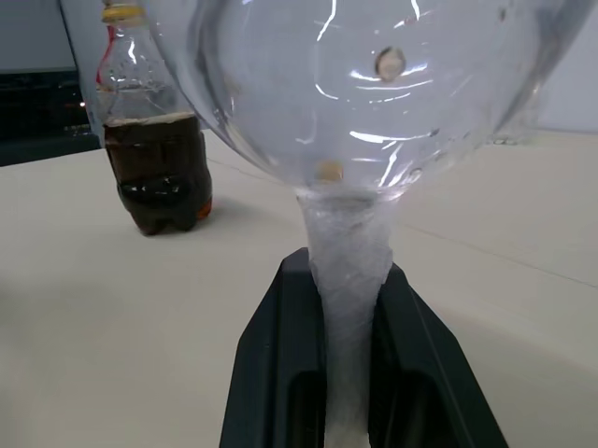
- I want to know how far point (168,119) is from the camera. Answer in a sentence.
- The scene depth at point (168,119) is 9.7 in.
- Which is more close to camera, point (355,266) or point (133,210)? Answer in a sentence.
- Between point (355,266) and point (133,210), the one closer to the camera is point (355,266).
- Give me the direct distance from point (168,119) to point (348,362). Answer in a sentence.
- Point (168,119) and point (348,362) are 8.9 in apart.
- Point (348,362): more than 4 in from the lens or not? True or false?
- false
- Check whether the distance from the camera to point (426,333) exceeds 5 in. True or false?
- false
